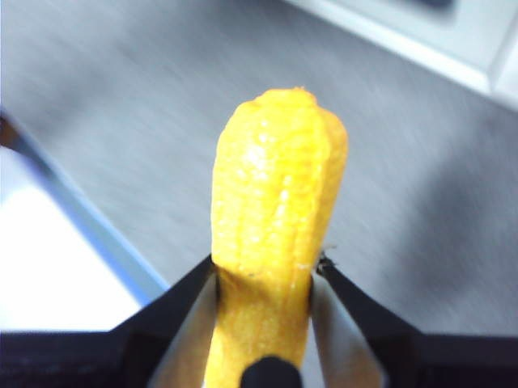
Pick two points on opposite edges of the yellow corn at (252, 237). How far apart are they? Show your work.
True span ≈ 3.3 cm
Edge pixels: (212, 230), (319, 249)
Span in the image = √((319 - 212)² + (249 - 230)²) = 109 px
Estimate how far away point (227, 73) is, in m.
0.336
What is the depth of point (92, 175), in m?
0.357
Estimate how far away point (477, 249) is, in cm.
25.1
